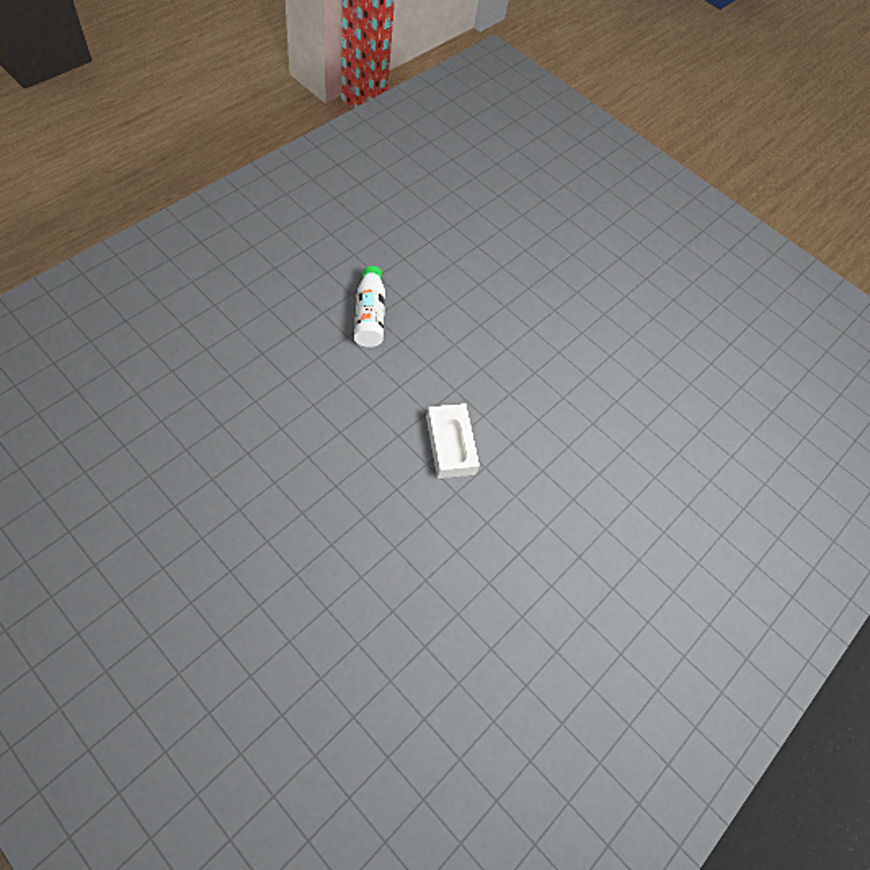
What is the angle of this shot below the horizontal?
Approx. 61°
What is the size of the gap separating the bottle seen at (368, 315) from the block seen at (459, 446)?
Approx. 13.3 cm
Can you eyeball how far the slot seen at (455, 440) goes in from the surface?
Approx. 1.7 cm
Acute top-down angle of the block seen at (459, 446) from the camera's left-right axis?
Approx. 80°
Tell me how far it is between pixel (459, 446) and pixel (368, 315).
Approx. 23.8 cm
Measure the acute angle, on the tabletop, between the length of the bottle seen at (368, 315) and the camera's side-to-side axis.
Approx. 90°
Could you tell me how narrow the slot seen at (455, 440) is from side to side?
Approx. 2.3 cm
